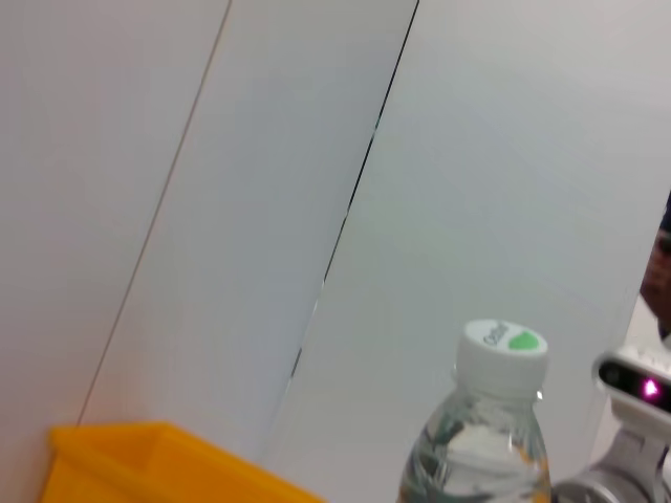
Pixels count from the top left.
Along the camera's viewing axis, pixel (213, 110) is 57.4 cm out.
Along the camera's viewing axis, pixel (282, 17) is 62.6 cm out.
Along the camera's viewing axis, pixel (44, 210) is 44.0 cm out.
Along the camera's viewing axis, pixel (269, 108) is 65.4 cm out.
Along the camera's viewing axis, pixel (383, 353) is 88.1 cm out.
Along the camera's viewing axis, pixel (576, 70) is 84.8 cm out.
